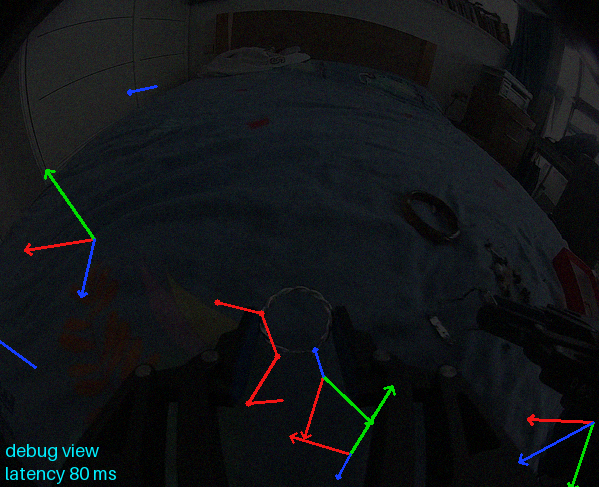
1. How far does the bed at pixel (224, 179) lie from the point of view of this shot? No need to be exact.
216 millimeters.
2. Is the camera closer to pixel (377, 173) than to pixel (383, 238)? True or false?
False.
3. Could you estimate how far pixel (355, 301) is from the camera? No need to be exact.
151 millimeters.
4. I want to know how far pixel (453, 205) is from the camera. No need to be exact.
239 millimeters.
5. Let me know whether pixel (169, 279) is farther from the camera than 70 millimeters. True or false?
True.
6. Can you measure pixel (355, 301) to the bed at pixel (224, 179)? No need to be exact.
169 millimeters.
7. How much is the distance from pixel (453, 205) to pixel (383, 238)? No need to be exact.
144 millimeters.
